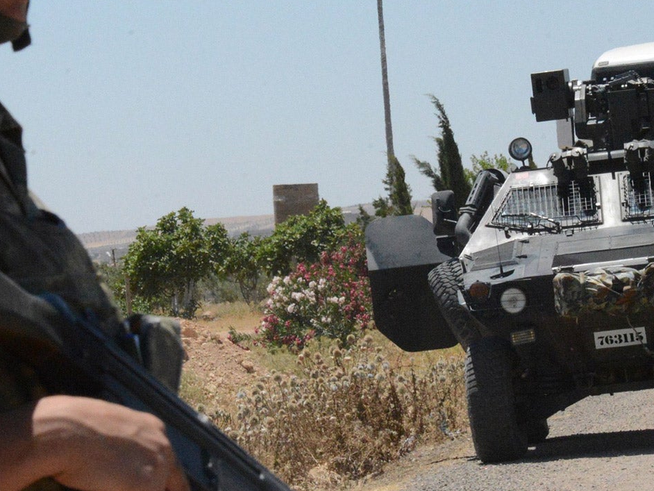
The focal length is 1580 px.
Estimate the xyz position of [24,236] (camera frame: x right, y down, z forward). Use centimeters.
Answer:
(-37, -1, 193)

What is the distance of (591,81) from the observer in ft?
44.9

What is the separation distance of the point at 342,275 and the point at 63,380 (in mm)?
21014

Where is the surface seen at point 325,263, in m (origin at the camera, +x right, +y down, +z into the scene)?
(-0.03, 0.27, 23.31)

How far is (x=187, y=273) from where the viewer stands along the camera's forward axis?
50879 millimetres

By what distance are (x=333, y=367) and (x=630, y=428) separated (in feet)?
9.17

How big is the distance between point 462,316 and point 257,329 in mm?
19187

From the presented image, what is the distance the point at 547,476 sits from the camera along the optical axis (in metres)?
9.63

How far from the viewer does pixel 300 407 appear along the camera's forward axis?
39.3ft

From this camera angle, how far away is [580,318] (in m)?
10.2

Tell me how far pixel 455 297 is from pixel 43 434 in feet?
29.6

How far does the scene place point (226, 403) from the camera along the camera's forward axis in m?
20.1

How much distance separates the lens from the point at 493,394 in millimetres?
10341

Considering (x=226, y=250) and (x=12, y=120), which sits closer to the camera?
(x=12, y=120)

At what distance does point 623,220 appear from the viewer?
442 inches

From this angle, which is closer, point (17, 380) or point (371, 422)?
point (17, 380)

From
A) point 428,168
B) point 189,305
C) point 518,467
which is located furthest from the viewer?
point 189,305

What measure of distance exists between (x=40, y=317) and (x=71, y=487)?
0.20 m

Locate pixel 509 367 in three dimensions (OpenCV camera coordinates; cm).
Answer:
(120, 80, 1043)

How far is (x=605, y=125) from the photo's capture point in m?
12.5

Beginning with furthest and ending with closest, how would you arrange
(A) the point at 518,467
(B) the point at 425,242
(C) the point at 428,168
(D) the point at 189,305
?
(D) the point at 189,305 → (C) the point at 428,168 → (B) the point at 425,242 → (A) the point at 518,467

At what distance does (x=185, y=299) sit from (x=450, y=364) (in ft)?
120

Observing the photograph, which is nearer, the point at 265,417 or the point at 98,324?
the point at 98,324
